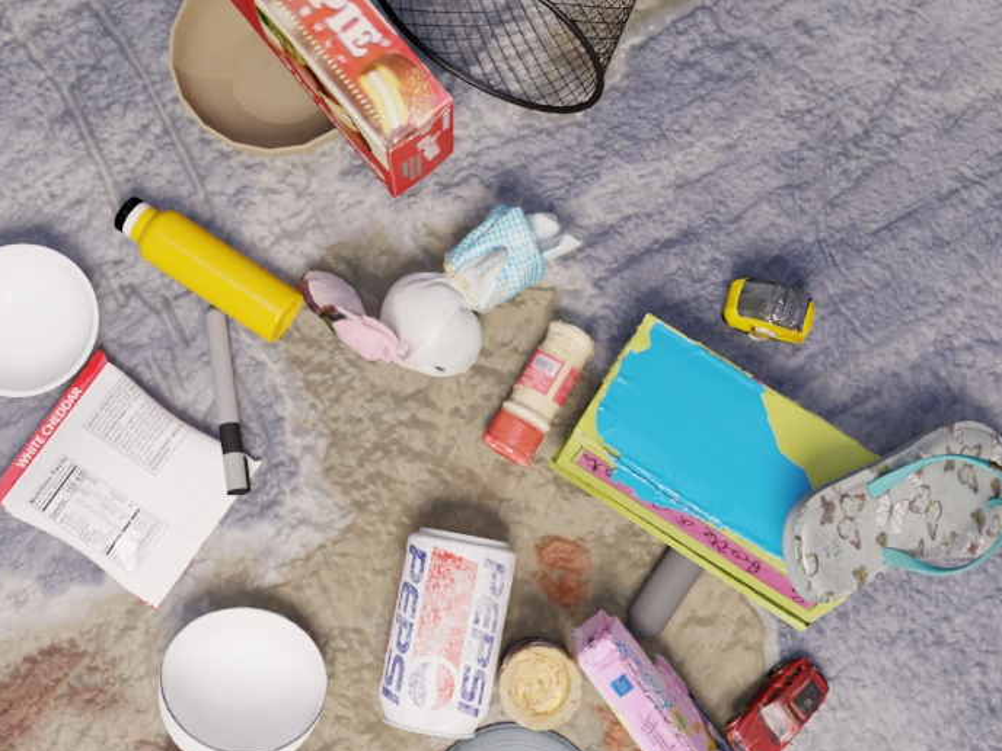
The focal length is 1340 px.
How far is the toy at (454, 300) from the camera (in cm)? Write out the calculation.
Edge pixels: (330, 327), (580, 241)
Physical size ≈ 19.3 cm
Size in the image = √((580 − 330)² + (327 − 241)²) = 264 px
Distance from the camera = focal length × physical size ÷ size in the image = 1340 × 19.3 ÷ 264 = 98.0 cm
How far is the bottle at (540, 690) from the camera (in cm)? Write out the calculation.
Edge pixels: (540, 638), (540, 731)
Physical size ≈ 6.4 cm
Size in the image = 731 − 638 = 93 px
Distance from the camera = focal length × physical size ÷ size in the image = 1340 × 6.4 ÷ 93 = 92.2 cm
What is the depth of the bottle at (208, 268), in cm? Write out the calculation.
Edge pixels: (119, 209), (292, 324)
Physical size ≈ 15.2 cm
Size in the image = √((292 − 119)² + (324 − 209)²) = 208 px
Distance from the camera = focal length × physical size ÷ size in the image = 1340 × 15.2 ÷ 208 = 97.9 cm
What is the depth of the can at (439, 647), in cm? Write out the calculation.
Edge pixels: (465, 534), (427, 734)
Physical size ≈ 14.4 cm
Size in the image = √((465 − 427)² + (734 − 534)²) = 204 px
Distance from the camera = focal length × physical size ÷ size in the image = 1340 × 14.4 ÷ 204 = 94.6 cm
